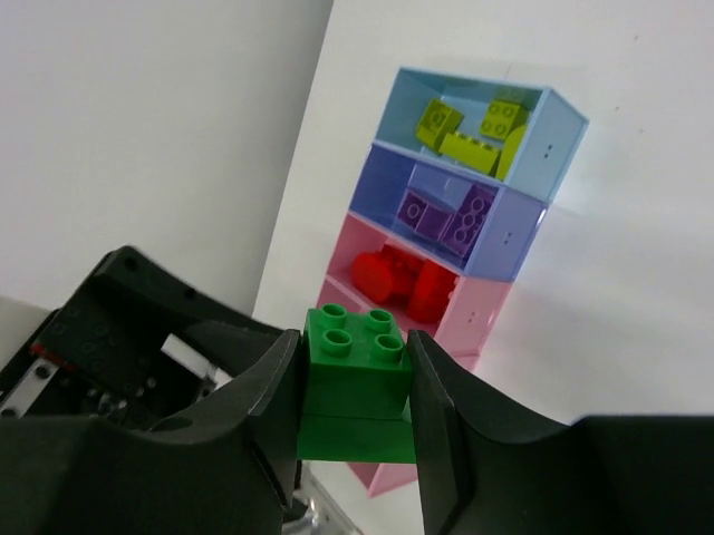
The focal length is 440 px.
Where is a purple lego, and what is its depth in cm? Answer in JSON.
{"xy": [422, 212], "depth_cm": 42.5}
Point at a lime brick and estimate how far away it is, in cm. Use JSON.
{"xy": [470, 151], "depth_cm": 39.8}
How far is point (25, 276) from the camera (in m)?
0.60
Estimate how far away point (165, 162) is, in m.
0.66
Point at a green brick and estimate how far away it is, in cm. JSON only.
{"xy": [360, 367], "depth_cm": 12.3}
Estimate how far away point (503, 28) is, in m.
0.42
